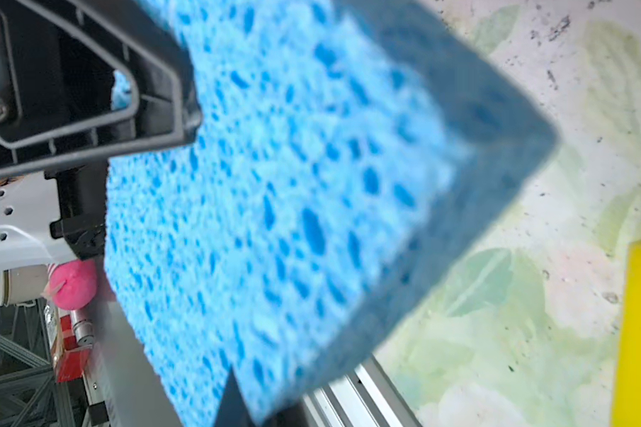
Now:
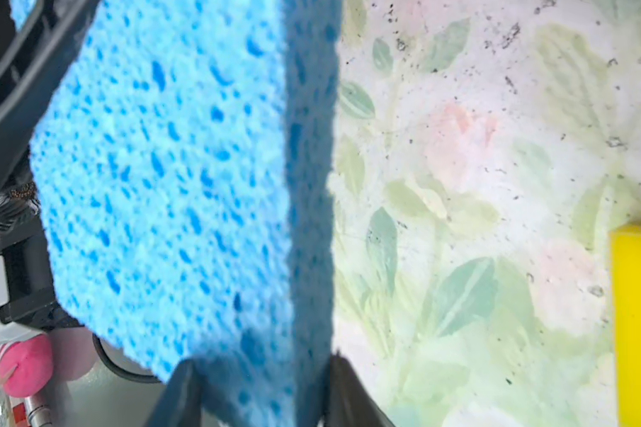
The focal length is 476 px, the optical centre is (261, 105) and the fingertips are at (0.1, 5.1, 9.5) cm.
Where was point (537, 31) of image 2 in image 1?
[588, 26]
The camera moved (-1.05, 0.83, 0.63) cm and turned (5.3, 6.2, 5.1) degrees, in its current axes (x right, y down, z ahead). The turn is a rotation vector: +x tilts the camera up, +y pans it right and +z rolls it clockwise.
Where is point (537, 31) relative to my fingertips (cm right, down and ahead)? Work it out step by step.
Match in image 1: (588, 26)
Lens distortion: small
Without the rotation = (588, 26) rotated by (-5.3, -6.2, -5.1) degrees = (508, 50)
Disparity in x = 508 - 537 = -29 px
Pixels from centre = 508 - 261 = 247 px
Depth = (focal length * move right - pixels from centre * move ahead) / disparity = (476 * (-1.05) - 247 * 0.63) / (-29) = (-499.8 - 155.61) / (-29) = -655.41 / (-29) = 22.6 cm
Right of the camera ~ 13.1 cm
Down from the camera ~ -3.3 cm
From the fingertips = (right, down, depth) - fingertips = (13.1, -3.3, 22.6) - (0.1, 5.1, 9.5) = (13.0, -8.4, 13.1) cm
Would closing now pinch that exact spot? no
